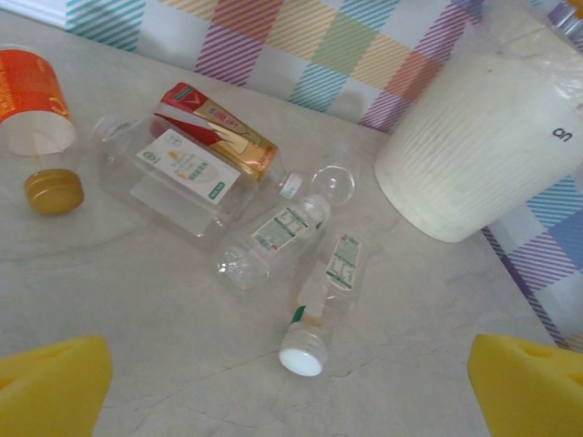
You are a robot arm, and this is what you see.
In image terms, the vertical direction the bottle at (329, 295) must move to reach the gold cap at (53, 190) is up.
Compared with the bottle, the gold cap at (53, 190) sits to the left in the photo.
